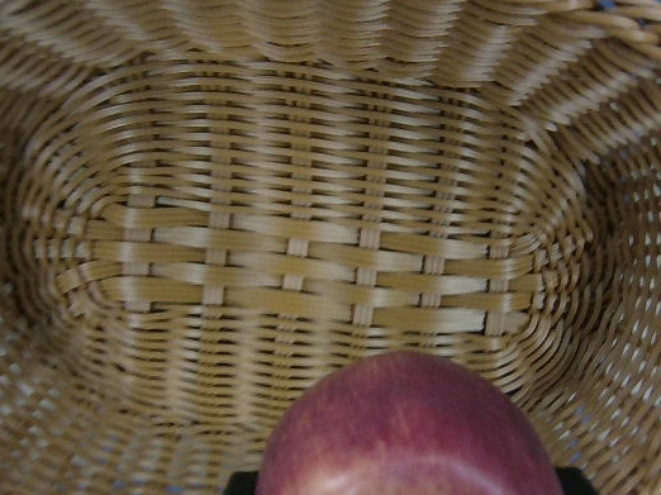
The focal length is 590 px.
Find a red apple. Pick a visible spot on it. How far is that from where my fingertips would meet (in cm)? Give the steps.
Where the fingertips would meet: at (402, 493), depth ≈ 16.0 cm
Red apple: at (405, 474), depth ≈ 11.2 cm
Ahead = object depth − fingertip depth = 11.2 − 16.0 = -4.8 cm
Right of the fingertips ≈ -0.3 cm
Down from the fingertips ≈ -2.1 cm
Distance = √(ahead² + right² + down²) = √((-4.8)² + (-0.3)² + (-2.1)²) = 5.2 cm
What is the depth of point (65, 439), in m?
0.254
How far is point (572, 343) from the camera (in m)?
0.289
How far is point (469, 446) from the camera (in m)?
0.120
